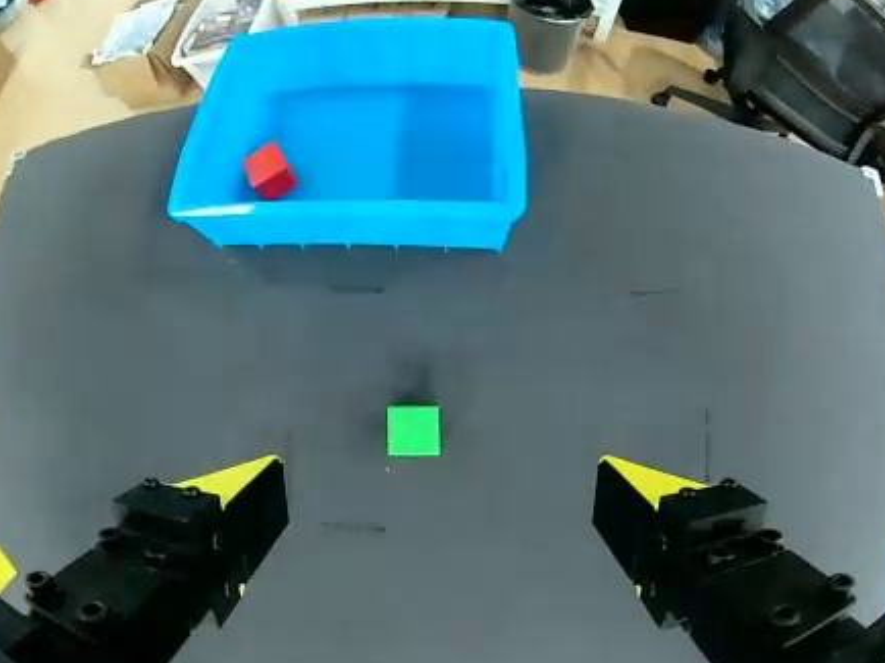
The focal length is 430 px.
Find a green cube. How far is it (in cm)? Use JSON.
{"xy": [412, 423], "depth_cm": 24.1}
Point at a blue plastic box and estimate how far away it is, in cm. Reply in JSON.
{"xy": [394, 117], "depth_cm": 31.8}
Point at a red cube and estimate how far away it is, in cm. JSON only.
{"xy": [272, 178], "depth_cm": 27.7}
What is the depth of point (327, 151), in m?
0.310
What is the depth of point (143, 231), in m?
0.293
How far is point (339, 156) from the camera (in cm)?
31.0
